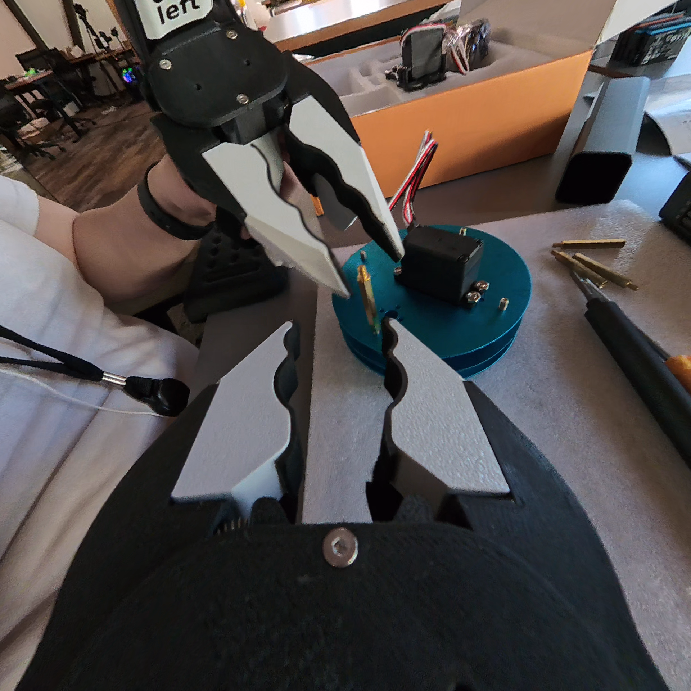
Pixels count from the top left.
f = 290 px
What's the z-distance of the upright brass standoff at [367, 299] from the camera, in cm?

The upright brass standoff at [367, 299] sits about 14.6 centimeters away.

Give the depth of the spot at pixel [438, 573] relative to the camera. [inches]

1.8 inches, roughly.

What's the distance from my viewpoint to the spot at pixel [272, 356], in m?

Somewhere near 0.105 meters.

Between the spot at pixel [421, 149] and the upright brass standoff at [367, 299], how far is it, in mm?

~103 millimeters

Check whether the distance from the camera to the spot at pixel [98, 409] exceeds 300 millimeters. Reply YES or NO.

NO.

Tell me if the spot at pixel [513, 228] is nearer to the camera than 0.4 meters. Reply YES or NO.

YES.

